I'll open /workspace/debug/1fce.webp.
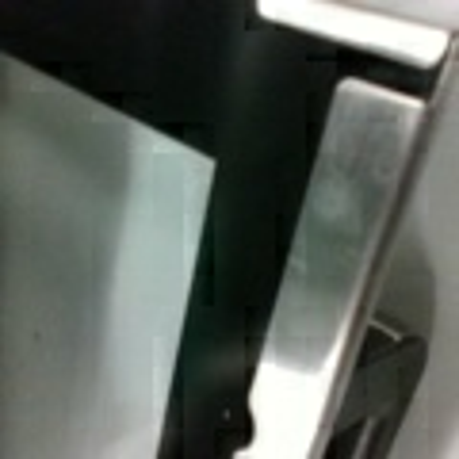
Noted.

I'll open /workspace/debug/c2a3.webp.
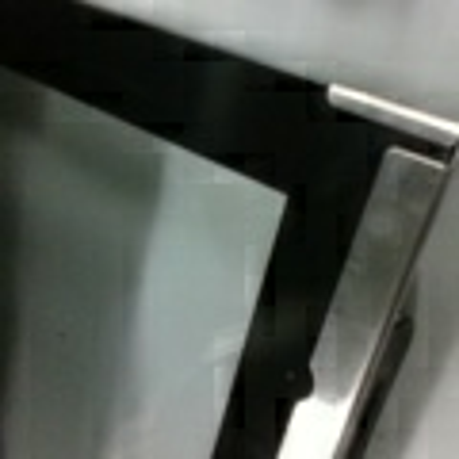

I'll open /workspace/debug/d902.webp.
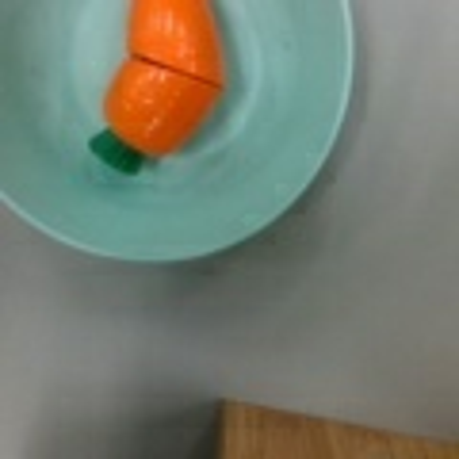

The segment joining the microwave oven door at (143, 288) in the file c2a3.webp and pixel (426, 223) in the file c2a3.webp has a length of 0.127 m.
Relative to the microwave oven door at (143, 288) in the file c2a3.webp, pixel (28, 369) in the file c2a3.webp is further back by 0.038 m.
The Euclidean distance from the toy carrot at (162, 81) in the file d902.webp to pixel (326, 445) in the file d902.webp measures 0.163 m.
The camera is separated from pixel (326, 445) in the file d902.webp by 0.250 m.
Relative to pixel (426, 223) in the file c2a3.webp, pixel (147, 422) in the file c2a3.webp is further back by 0.120 m.
